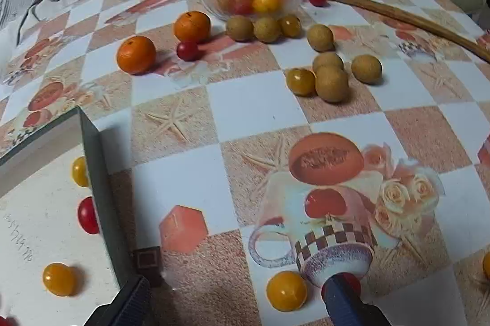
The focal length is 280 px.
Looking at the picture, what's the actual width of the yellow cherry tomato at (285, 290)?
Roughly 22 millimeters
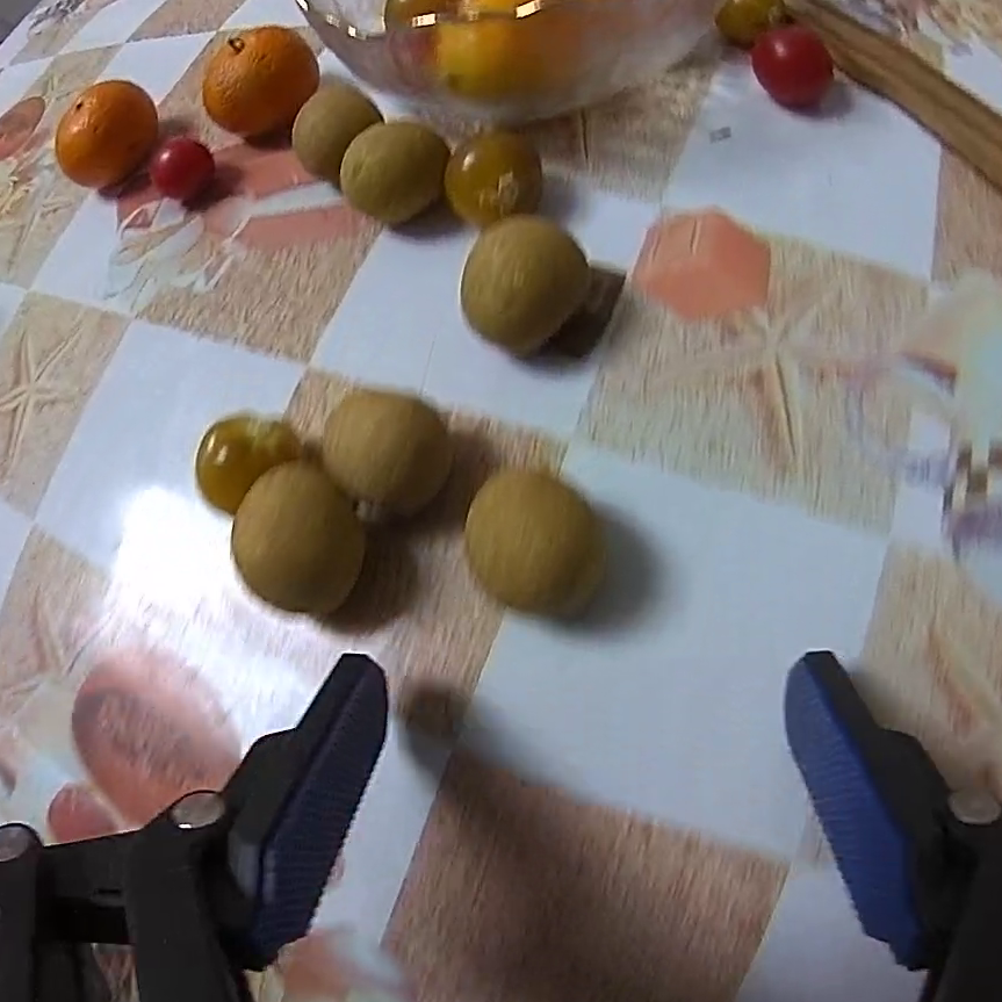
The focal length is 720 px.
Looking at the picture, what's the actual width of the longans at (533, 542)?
Roughly 24 millimeters
